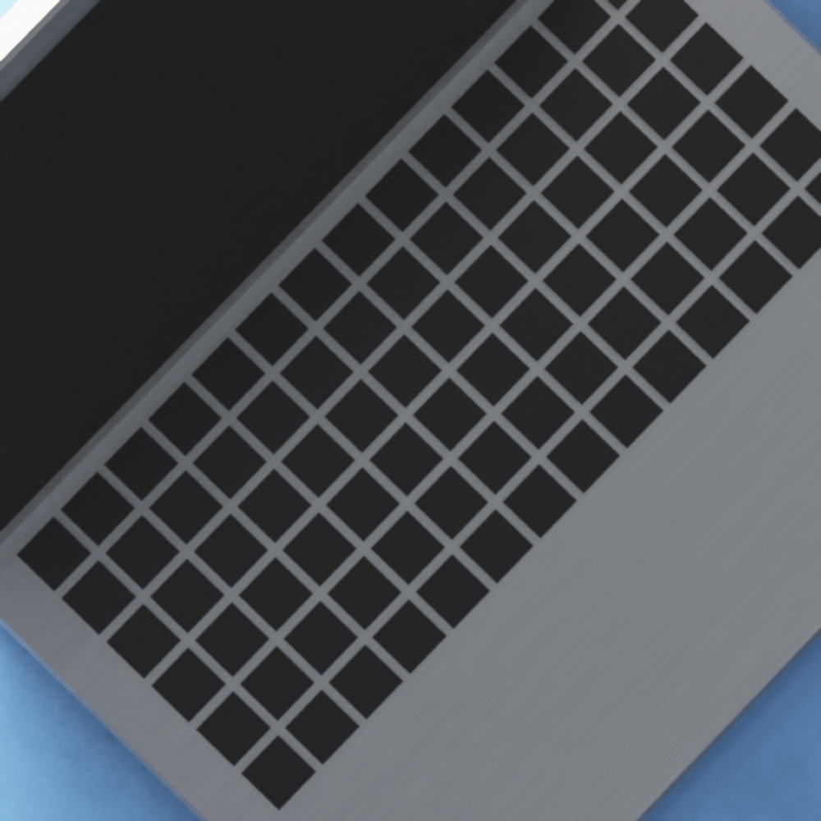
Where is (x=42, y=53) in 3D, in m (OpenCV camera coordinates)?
(-0.074, -0.072, 0.333)

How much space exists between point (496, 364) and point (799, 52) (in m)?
0.134

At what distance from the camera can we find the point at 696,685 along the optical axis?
1.641 feet

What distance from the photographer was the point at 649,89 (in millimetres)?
504

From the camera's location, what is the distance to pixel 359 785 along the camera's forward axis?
49.9 cm

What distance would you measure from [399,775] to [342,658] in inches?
1.55

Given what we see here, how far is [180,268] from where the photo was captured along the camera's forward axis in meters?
0.455

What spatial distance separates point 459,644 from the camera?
1.642 feet

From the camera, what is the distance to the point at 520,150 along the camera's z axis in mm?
504

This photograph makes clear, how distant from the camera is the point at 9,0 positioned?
518 millimetres

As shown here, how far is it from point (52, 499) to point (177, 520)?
3.9 cm

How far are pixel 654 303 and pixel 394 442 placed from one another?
0.296 feet

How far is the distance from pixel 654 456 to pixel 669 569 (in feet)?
0.113

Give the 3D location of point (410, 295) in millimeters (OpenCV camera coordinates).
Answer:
(0, -35, 502)

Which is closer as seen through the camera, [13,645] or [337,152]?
[337,152]

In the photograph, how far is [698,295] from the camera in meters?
0.503

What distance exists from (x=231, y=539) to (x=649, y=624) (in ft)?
0.425

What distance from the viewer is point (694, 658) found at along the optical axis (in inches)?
19.70

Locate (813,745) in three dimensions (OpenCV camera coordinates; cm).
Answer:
(12.5, 10.4, 51.2)
